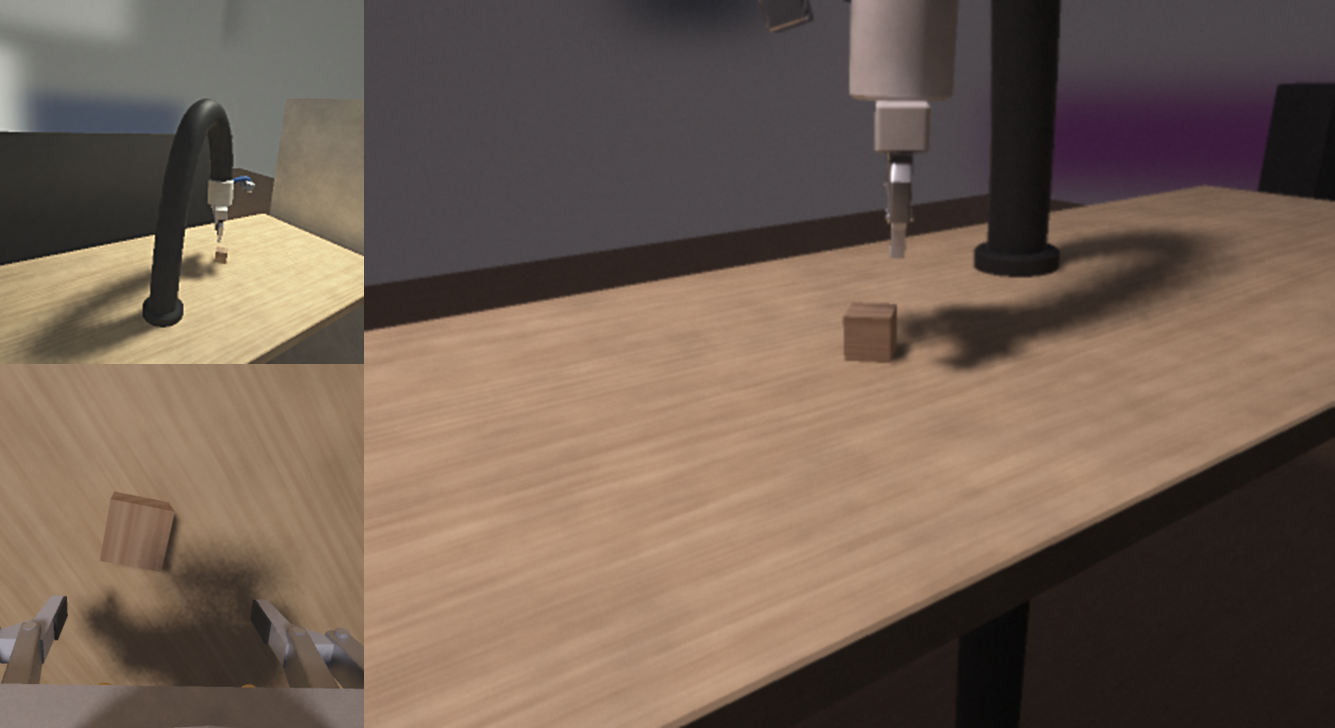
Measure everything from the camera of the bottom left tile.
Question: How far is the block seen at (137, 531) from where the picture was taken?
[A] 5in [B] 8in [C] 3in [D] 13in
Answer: [B]

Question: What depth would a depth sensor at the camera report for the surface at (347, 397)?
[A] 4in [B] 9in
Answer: [B]

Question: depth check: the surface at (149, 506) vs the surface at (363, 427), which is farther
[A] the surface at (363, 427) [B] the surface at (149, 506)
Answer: [A]

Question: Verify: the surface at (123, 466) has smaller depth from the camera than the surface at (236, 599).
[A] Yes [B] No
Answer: [A]

